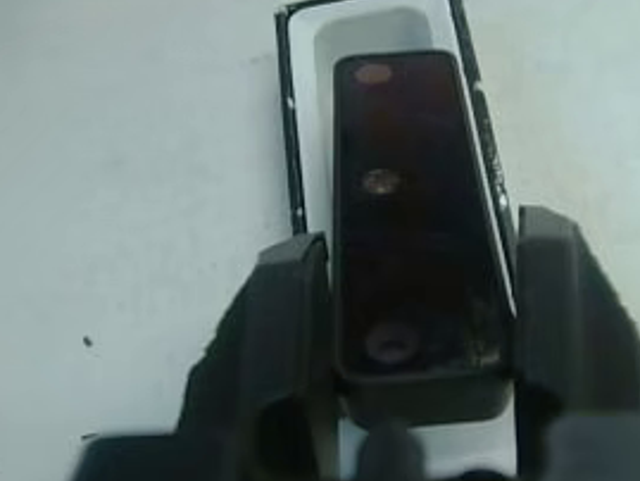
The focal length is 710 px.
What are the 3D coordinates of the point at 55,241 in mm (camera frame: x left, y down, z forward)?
(70, 1, 202)

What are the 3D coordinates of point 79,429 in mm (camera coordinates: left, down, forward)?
(57, 46, 177)

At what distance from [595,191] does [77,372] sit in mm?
137

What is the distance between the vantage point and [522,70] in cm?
18.9

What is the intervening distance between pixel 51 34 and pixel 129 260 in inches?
3.43

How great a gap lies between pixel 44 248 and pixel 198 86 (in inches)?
2.44

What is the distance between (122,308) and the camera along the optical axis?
18.8 cm

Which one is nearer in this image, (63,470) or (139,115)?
(63,470)

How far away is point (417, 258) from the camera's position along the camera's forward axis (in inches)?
4.64

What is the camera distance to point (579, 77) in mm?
184

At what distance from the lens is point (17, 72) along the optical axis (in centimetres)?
23.1

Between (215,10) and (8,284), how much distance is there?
9.9 cm

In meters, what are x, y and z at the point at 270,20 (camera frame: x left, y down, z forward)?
(0.014, -0.066, 0.217)

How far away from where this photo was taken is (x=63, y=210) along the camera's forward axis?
0.673 ft

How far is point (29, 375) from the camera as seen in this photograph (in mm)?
186

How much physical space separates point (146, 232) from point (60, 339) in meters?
0.034

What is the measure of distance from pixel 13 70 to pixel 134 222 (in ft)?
0.238

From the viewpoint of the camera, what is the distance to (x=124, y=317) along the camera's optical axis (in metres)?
0.187

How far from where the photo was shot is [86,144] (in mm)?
213
